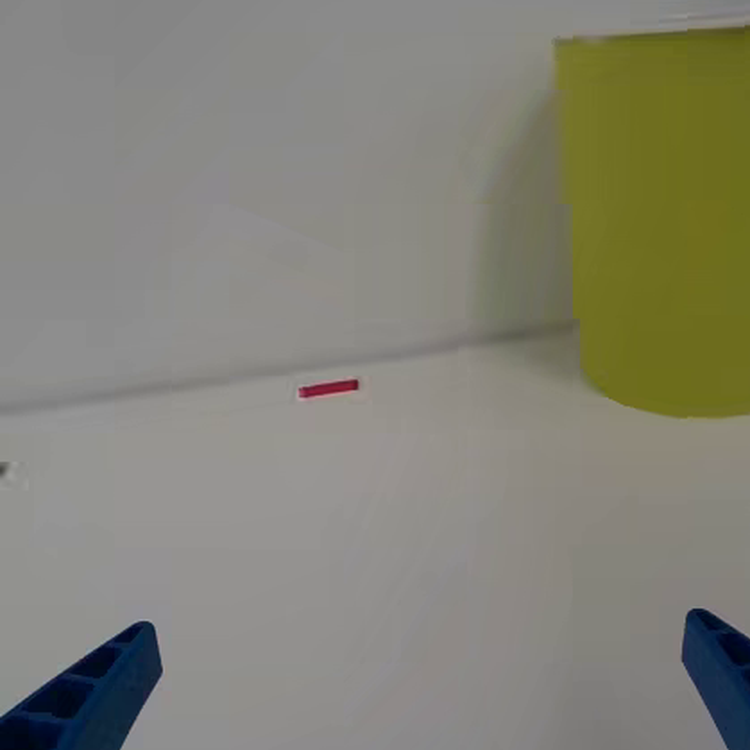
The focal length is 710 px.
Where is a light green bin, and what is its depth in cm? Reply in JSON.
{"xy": [707, 221], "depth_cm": 38.9}
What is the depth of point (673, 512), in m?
0.377
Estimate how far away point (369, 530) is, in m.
0.390
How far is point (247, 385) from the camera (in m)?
0.573
